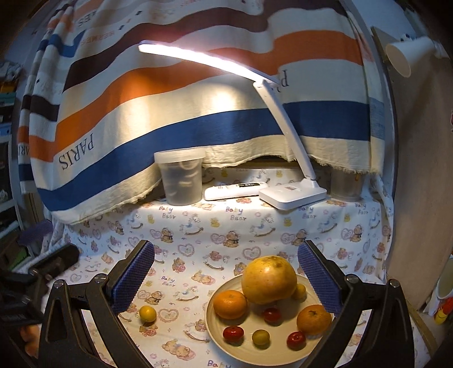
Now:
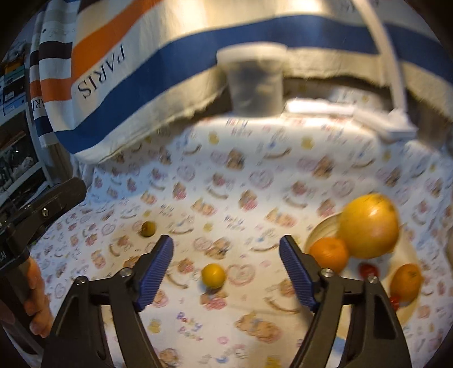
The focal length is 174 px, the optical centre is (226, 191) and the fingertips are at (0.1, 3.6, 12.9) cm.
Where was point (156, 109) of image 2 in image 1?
[112, 195]
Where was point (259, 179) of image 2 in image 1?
[185, 249]
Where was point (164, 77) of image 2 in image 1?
[118, 171]
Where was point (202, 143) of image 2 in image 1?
[143, 222]
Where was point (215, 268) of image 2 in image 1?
[148, 307]
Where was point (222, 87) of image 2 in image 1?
[158, 180]
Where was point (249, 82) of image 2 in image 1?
[174, 179]
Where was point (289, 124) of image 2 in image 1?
[201, 210]
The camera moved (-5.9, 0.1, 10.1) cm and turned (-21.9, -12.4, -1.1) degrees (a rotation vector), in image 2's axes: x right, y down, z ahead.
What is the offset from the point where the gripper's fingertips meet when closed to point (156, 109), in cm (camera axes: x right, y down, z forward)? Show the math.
Match in image 1: (112, 195)
Lens distortion: too large to triangulate
Estimated depth ≈ 21.0 cm
Right of the camera ≈ -9.8 cm
Down from the camera ≈ -11.4 cm
From the fingertips = (right, down, depth) - fingertips = (-9.8, -11.4, 21.0) - (0.1, 3.6, 12.9) = (-9.9, -15.0, 8.1) cm
Would the fingertips close on that exact spot? no
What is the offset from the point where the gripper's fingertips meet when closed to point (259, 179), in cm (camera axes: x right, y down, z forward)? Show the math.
Match in image 1: (185, 249)
Lens distortion: too large to triangulate
Estimated depth ≈ 26.4 cm
Right of the camera = (x - centre x) · depth / focal length = (259 - 226) · 26.4 / 174 = 5.0 cm
Down from the camera = (y - centre y) · depth / focal length = (179 - 191) · 26.4 / 174 = -1.8 cm
From the fingertips = (right, down, depth) - fingertips = (5.0, -1.8, 26.4) - (0.1, 3.6, 12.9) = (4.9, -5.4, 13.5) cm
Would the fingertips close on that exact spot? no
